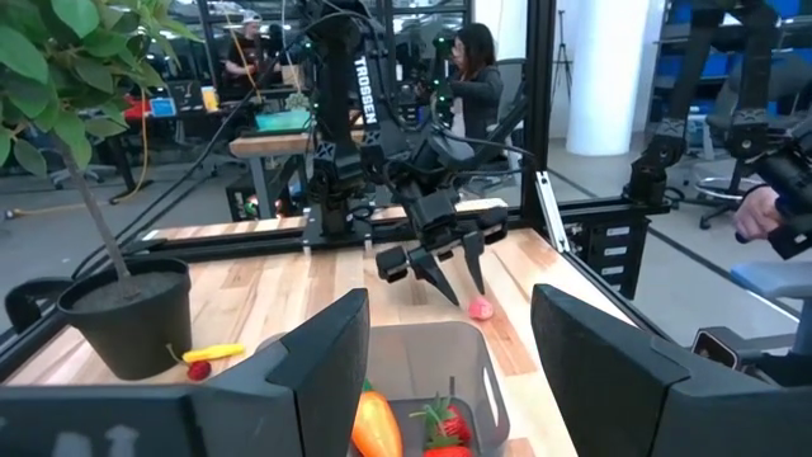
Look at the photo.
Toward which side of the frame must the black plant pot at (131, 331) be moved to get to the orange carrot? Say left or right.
right
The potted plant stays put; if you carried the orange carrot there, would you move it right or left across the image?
left
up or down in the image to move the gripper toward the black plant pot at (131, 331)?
down
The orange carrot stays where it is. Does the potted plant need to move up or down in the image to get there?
down
